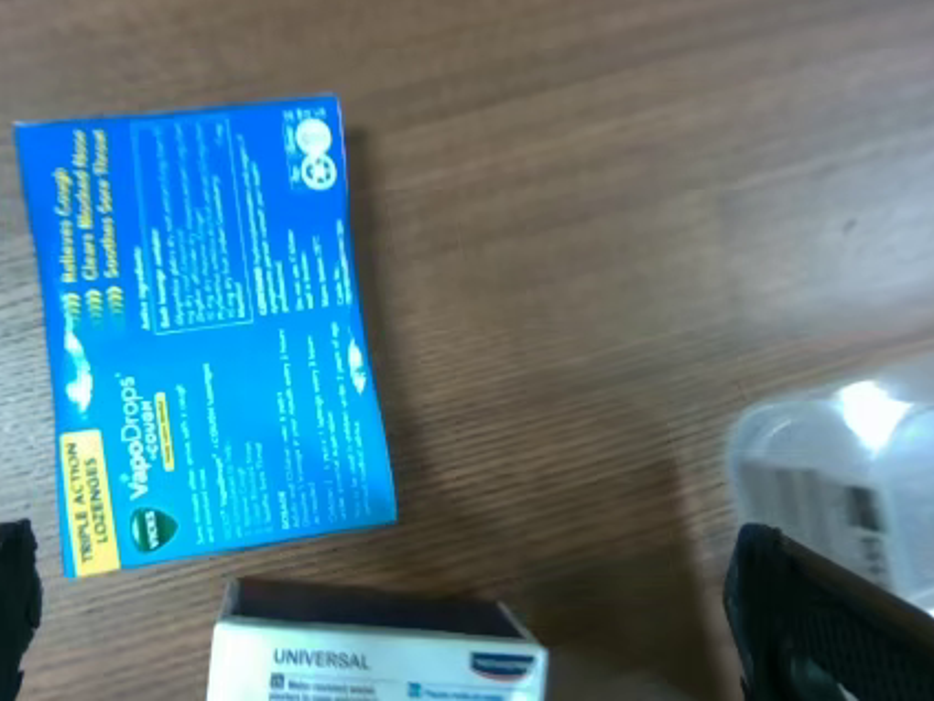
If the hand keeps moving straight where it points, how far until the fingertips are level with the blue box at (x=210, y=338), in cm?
8.7 cm
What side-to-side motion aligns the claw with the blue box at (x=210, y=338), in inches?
1.7 in to the left
